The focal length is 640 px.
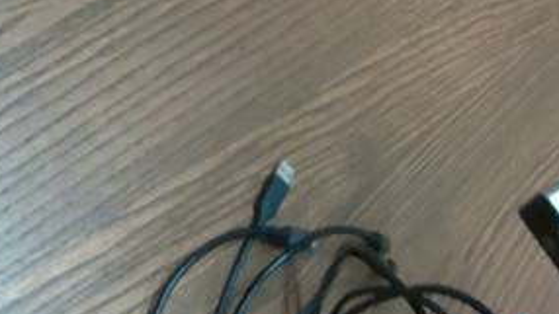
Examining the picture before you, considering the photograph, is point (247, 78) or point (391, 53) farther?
point (391, 53)

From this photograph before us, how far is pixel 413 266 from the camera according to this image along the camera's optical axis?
0.452 m

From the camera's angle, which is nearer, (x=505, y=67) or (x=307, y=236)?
(x=307, y=236)

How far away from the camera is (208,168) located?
0.375m

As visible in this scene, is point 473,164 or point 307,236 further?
point 473,164

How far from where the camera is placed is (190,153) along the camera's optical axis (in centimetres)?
37.1

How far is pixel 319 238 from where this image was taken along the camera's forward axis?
409 millimetres

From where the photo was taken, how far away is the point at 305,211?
0.409 meters

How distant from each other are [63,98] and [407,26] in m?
0.304

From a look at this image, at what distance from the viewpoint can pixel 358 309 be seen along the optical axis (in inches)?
16.18

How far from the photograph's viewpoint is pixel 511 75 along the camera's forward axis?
0.600 metres

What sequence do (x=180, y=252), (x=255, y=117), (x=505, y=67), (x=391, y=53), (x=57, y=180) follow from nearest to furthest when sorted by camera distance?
1. (x=57, y=180)
2. (x=180, y=252)
3. (x=255, y=117)
4. (x=391, y=53)
5. (x=505, y=67)

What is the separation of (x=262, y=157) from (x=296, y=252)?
0.207 feet

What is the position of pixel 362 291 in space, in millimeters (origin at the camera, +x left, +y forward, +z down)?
(-54, 417, 88)

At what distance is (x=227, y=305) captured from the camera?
0.357 m

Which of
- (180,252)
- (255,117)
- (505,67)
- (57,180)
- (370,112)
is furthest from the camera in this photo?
(505,67)

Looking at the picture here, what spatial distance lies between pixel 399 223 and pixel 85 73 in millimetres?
241

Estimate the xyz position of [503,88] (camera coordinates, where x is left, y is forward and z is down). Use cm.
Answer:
(-20.4, 58.7, -6.3)

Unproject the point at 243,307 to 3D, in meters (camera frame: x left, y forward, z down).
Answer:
(0.021, 0.360, 0.085)

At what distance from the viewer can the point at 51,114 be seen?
1.074 feet

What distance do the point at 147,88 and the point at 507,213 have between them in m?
0.325

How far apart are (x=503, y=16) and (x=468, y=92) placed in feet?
0.400

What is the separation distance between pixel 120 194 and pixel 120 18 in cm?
10.6
